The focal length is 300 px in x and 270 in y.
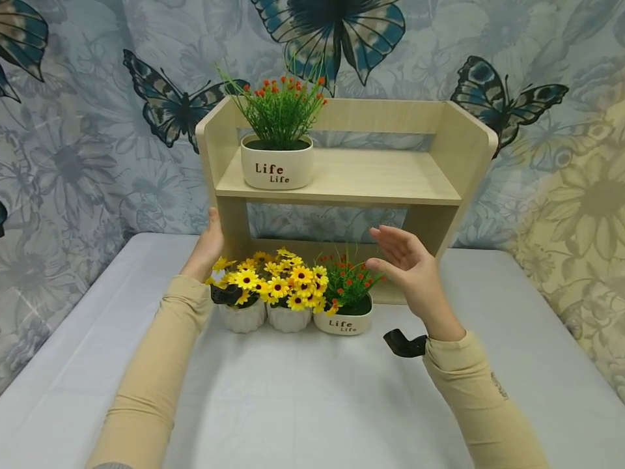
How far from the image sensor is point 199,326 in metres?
0.412

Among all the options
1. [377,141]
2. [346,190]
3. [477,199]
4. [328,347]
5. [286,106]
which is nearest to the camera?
[286,106]

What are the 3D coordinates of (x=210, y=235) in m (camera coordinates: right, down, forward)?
(-0.162, 0.003, 0.475)

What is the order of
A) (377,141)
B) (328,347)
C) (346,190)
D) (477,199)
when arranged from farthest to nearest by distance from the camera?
(477,199), (377,141), (328,347), (346,190)

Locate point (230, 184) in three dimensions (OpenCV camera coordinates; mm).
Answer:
(-135, -92, 494)

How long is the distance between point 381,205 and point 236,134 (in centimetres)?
36.8

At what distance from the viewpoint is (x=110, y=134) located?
0.628 meters

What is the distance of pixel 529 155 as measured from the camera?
26.99 inches

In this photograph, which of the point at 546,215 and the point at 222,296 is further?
the point at 546,215

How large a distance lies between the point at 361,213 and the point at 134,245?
1.991 feet

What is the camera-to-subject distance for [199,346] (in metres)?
0.557

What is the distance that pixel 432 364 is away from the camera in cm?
38.9

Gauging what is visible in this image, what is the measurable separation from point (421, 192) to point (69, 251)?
2.246 feet

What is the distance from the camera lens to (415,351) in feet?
1.348

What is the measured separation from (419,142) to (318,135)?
0.206m

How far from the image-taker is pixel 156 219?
0.793 meters

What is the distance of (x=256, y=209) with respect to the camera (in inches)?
30.84

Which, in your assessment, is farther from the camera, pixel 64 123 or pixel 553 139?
pixel 553 139

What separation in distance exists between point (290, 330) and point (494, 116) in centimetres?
58.8

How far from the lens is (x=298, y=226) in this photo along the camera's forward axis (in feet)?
2.710

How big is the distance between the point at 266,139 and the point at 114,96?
1.228ft

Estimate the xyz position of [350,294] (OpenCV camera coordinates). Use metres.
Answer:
(0.066, 0.117, 0.541)

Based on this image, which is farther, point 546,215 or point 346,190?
point 546,215
